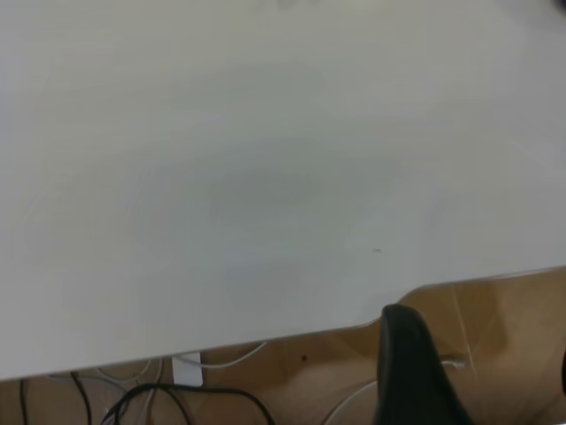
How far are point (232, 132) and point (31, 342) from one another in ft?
0.801

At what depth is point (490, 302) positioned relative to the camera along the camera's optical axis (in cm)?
134.1

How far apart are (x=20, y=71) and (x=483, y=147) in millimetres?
434

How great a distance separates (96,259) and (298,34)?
0.282 meters

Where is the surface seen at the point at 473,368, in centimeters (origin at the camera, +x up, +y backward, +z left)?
(-35.7, -130.0, -43.9)

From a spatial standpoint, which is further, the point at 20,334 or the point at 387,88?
the point at 387,88

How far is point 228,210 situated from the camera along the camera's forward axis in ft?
1.561

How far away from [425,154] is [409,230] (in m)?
0.074

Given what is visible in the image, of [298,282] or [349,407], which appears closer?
[298,282]

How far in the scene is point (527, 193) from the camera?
0.481 meters

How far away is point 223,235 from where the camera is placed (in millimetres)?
469

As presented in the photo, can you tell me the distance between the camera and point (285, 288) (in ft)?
1.498

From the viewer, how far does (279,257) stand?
464 mm

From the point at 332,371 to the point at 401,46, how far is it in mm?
915

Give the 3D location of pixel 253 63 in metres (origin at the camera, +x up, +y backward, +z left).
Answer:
(0.148, -0.518, 0.034)

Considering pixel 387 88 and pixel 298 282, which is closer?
pixel 298 282

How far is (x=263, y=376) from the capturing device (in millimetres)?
1268

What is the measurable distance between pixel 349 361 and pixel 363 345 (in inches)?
1.99

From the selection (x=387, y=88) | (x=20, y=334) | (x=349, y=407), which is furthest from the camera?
(x=349, y=407)

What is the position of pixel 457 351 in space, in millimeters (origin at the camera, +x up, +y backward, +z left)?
(-320, -1310, -404)

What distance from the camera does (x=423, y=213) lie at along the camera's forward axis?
476 mm

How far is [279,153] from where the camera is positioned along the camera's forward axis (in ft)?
1.613

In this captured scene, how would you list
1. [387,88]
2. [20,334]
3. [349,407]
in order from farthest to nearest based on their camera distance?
[349,407] > [387,88] > [20,334]
